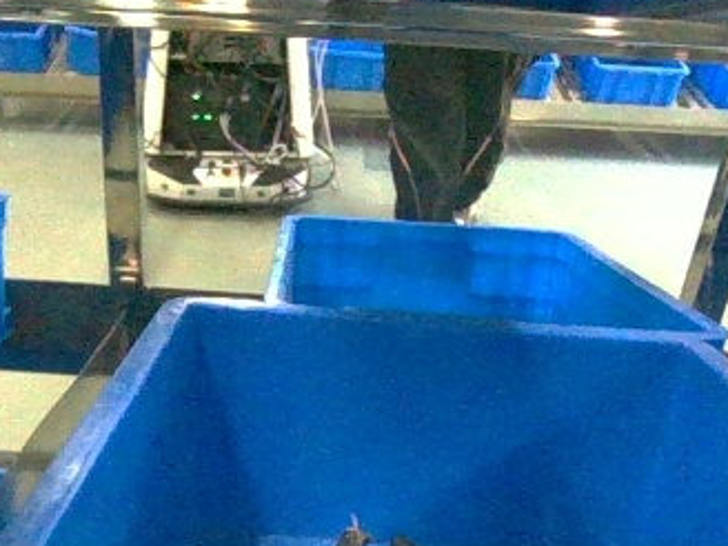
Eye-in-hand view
How far away from the viewer does point (536, 294) sit (centimeters)? Roughly is fine. Format: JSON Answer: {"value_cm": 106}
what depth is point (105, 518) at
(Unit: centimeters) Roughly is fine. Format: JSON Answer: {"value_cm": 37}
What is the depth value of point (675, 391) (centimeters)? Roughly is fine. Format: JSON Answer: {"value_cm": 59}
